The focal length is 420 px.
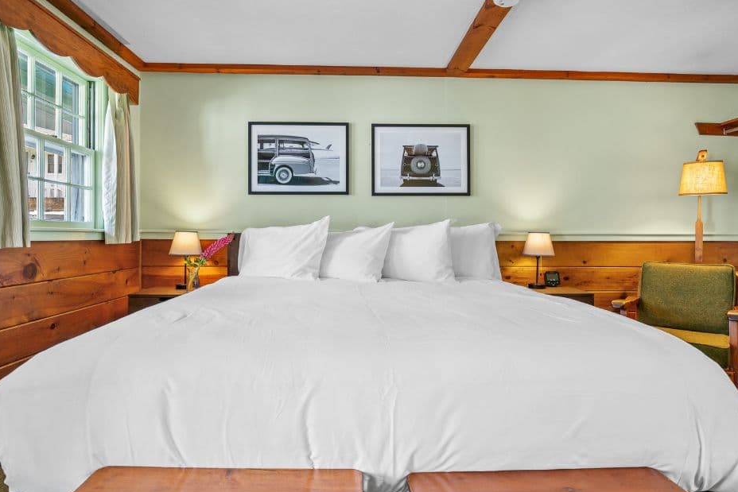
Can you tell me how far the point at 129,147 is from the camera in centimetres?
309

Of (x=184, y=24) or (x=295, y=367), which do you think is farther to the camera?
(x=184, y=24)

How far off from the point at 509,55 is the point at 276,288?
8.03 feet

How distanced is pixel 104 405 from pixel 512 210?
10.2ft

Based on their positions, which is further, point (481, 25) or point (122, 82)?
point (122, 82)

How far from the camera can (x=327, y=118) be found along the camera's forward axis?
3384 mm

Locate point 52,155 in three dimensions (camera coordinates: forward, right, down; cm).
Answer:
(260, -197, -57)

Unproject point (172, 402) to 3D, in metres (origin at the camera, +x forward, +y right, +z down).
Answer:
(1.07, -0.50, 0.40)

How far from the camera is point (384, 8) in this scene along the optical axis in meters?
2.46

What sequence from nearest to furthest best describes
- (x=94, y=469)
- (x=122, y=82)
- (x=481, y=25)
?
1. (x=94, y=469)
2. (x=481, y=25)
3. (x=122, y=82)

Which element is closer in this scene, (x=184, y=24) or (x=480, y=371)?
(x=480, y=371)

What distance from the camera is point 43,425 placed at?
106 centimetres

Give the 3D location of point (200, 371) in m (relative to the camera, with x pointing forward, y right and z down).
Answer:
(1.09, -0.44, 0.33)

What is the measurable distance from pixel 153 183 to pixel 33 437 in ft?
8.69

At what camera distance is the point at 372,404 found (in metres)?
1.08

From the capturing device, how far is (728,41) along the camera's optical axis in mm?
2883

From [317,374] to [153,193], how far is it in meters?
2.87

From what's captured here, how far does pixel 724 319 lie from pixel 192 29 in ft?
12.4

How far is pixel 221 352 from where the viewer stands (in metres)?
1.15

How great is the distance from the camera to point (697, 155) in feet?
11.0

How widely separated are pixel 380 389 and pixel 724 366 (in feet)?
7.08

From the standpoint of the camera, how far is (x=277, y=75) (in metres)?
3.36

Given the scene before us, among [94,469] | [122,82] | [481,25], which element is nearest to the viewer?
[94,469]
